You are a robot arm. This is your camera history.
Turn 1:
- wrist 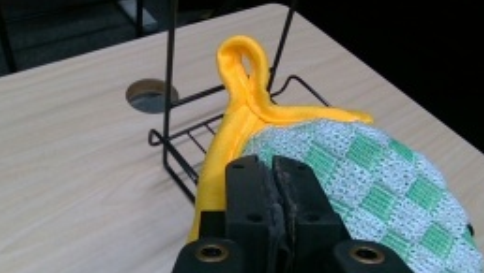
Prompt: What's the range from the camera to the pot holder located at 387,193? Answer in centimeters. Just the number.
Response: 13.6

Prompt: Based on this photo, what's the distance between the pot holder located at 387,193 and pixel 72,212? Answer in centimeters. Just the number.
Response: 23.6

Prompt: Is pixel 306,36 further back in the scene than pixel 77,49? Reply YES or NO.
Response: NO

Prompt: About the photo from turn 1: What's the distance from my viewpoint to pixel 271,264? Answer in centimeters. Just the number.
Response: 8.1

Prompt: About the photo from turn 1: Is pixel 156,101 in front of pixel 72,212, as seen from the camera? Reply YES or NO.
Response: NO

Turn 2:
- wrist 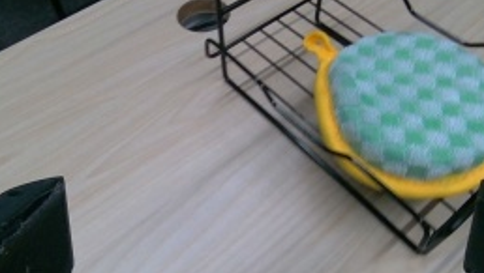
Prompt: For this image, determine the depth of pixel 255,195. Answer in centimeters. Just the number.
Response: 27.9

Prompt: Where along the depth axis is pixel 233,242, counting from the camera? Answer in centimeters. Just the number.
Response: 26.0

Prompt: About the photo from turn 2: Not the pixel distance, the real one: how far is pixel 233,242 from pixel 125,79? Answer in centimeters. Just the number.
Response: 17.4

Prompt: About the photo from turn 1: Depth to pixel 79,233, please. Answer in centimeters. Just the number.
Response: 28.2

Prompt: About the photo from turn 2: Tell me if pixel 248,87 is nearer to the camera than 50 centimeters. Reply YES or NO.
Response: YES

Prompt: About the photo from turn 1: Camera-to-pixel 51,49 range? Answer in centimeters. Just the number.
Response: 137.2

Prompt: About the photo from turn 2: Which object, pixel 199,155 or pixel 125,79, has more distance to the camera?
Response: pixel 125,79

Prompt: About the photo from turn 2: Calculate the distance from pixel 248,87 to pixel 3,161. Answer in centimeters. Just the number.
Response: 19.8

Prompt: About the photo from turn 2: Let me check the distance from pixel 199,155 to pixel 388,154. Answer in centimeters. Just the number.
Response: 13.4

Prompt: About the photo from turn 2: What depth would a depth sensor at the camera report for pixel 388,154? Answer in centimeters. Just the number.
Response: 22.6

